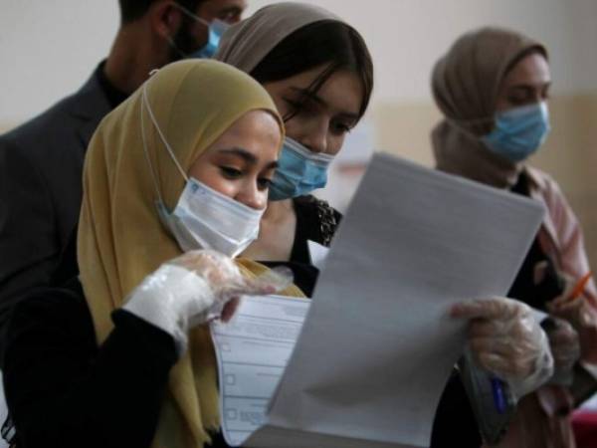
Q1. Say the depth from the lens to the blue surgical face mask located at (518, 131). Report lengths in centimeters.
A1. From the lens, the blue surgical face mask located at (518, 131) is about 364 centimeters away.

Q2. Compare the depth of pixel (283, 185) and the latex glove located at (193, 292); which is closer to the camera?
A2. In the comparison between pixel (283, 185) and the latex glove located at (193, 292), the closer to the camera is the latex glove located at (193, 292).

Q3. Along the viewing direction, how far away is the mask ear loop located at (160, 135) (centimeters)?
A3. The mask ear loop located at (160, 135) is at a depth of 206 centimeters.

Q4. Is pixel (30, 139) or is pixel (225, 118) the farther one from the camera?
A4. For pixel (30, 139) versus pixel (225, 118), the deeper object is pixel (30, 139).

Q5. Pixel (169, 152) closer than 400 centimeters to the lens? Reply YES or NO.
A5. YES

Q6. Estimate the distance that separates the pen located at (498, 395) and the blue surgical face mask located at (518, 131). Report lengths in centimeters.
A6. A straight line from the pen located at (498, 395) to the blue surgical face mask located at (518, 131) would be 161 centimeters long.

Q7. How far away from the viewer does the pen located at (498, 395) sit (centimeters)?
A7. The estimated depth of the pen located at (498, 395) from the camera is 210 centimeters.

